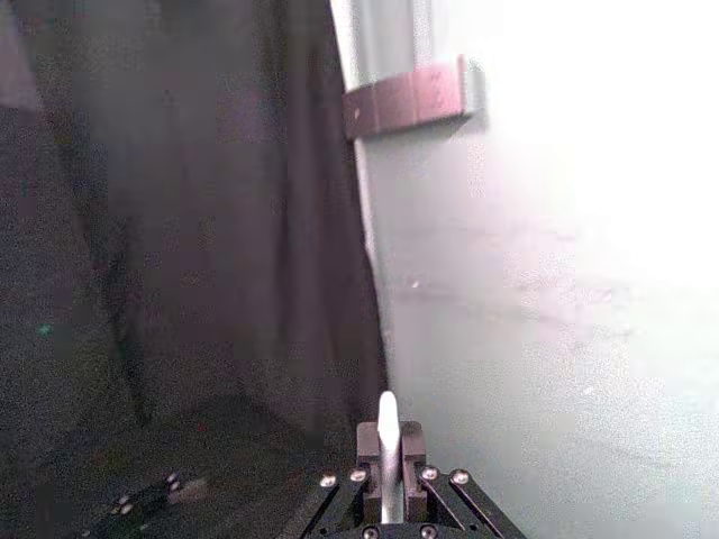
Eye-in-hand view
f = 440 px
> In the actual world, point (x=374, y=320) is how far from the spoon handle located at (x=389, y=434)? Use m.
The distance is about 0.777 meters.
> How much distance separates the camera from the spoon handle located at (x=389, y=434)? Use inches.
The spoon handle located at (x=389, y=434) sits about 5.6 inches away.
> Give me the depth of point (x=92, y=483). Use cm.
Approximately 64.8 centimeters.
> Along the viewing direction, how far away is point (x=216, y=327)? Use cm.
Around 84.7 centimeters.
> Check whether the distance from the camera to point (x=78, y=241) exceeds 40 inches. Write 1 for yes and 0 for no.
0
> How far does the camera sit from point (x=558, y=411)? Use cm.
Point (x=558, y=411) sits about 71.3 centimeters away.
